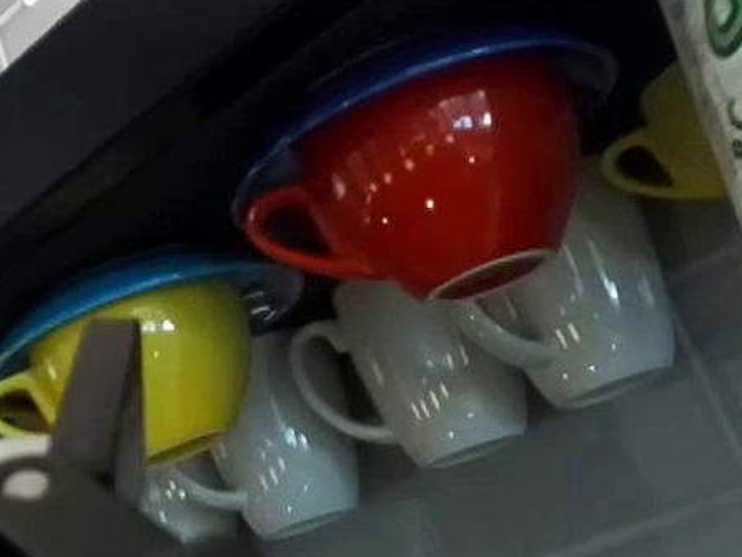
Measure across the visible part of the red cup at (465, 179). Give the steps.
Physical span ≈ 10.9 cm
Endpoints: (259, 248), (578, 142)
Apparent span = √((578 - 259)² + (248 - 142)²) = 336 px
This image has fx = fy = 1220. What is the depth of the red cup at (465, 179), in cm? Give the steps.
Depth = focal length × physical span / apparent span = 1220 × 10.9 / 336 = 39.6 cm
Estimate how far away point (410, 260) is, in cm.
38.6
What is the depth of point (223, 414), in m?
0.483
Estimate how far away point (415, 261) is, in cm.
38.6
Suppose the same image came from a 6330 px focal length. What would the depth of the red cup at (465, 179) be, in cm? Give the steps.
Depth = focal length × physical span / apparent span = 6330 × 10.9 / 336 = 205.3 cm
